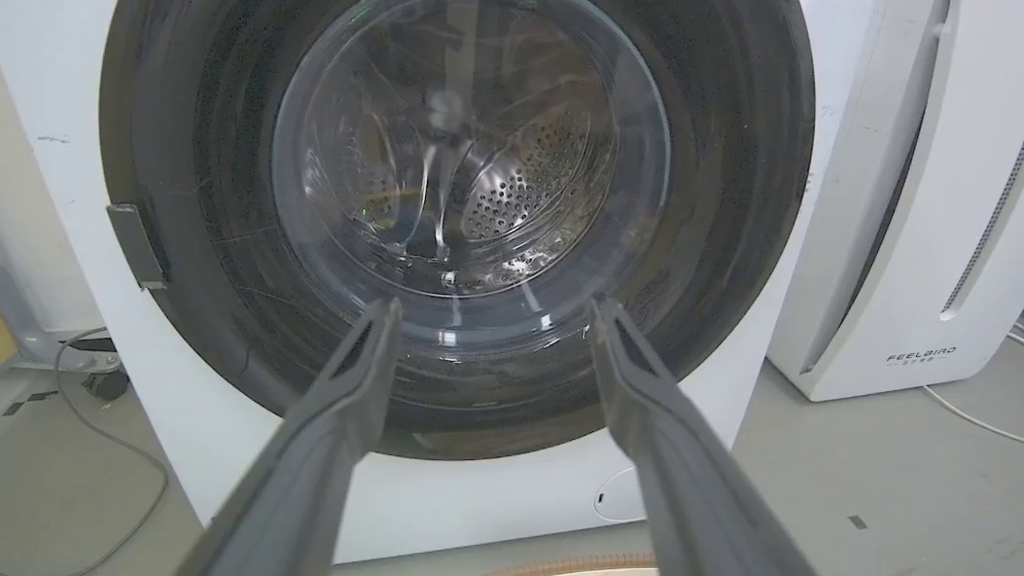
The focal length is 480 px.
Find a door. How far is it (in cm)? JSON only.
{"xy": [742, 139], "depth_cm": 34.8}
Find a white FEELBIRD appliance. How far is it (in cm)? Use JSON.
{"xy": [936, 237], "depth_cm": 65.9}
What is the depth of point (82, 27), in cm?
28.3
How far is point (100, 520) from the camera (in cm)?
65.6
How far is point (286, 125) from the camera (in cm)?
34.1
